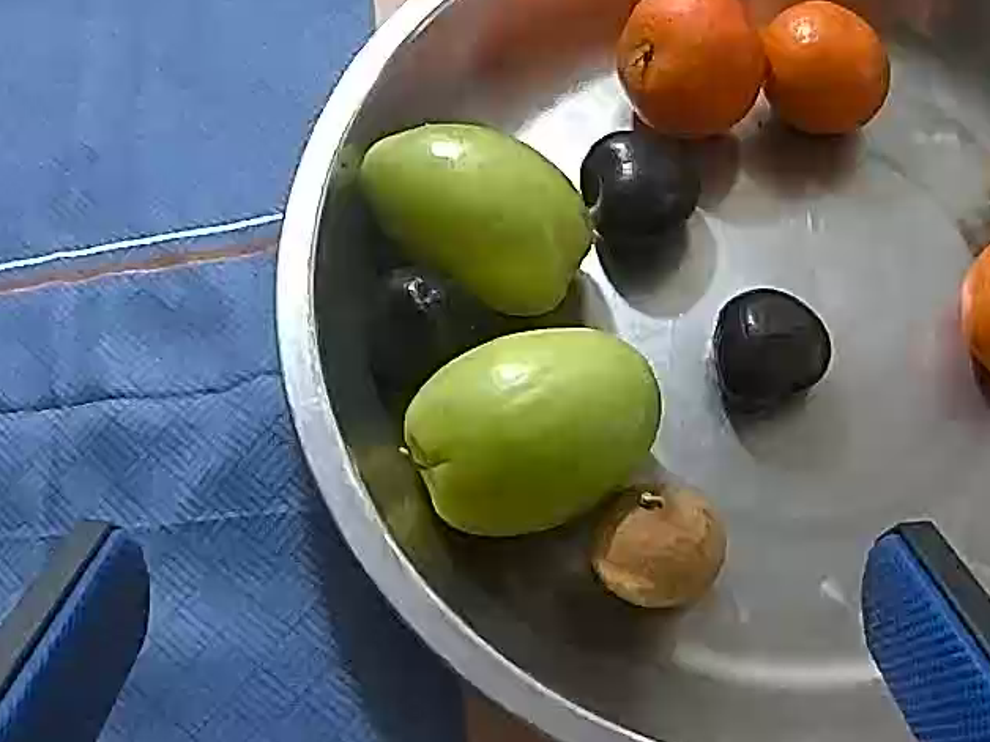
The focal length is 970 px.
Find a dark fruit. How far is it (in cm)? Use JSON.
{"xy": [770, 341], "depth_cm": 20.4}
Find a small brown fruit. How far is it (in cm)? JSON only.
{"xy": [656, 547], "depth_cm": 17.8}
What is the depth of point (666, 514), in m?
0.181
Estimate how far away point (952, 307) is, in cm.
22.6
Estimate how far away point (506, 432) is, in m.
0.178
